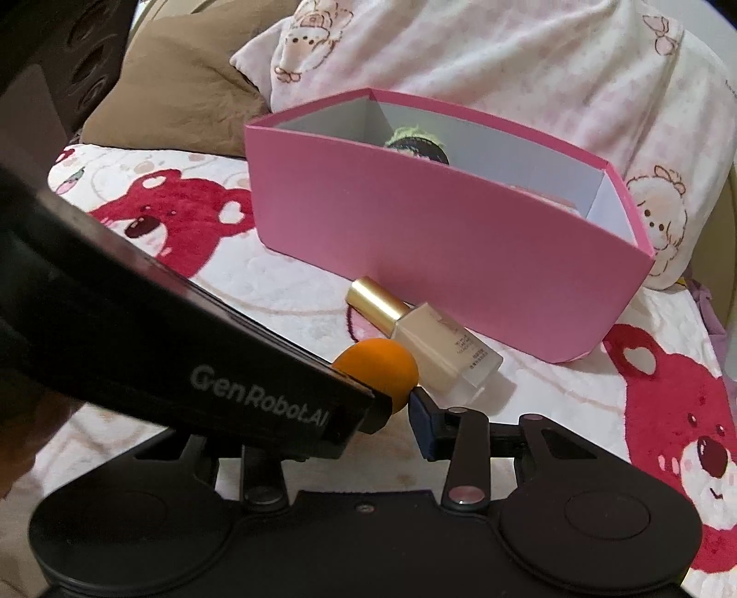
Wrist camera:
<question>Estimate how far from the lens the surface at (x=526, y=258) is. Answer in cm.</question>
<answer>17.9 centimeters.</answer>
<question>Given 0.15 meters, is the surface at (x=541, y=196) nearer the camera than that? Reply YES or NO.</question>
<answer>NO.</answer>
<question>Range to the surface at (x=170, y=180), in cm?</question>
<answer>36.4 centimeters.</answer>
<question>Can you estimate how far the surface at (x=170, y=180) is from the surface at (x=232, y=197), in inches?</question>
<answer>4.7 inches.</answer>
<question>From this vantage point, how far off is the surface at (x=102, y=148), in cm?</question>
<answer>47.0 centimeters.</answer>
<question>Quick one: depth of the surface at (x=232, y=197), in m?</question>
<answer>0.337 meters.</answer>
